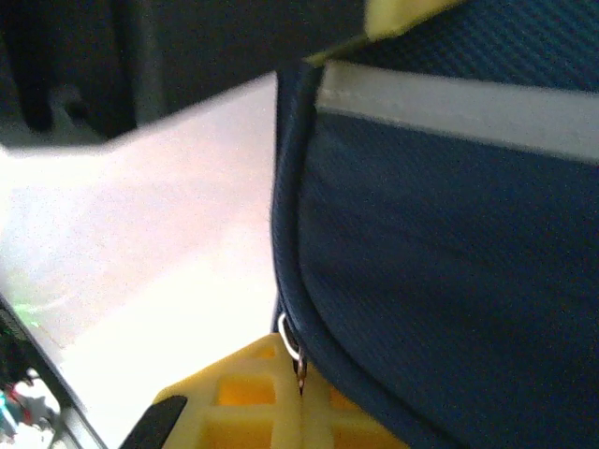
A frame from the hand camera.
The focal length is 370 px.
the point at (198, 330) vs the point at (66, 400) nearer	the point at (198, 330)
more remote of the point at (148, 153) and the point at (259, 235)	the point at (148, 153)
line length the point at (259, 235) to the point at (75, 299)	0.189 m
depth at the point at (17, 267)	0.330 m
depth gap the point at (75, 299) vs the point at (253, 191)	0.097 m
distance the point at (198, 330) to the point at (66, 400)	0.182 m
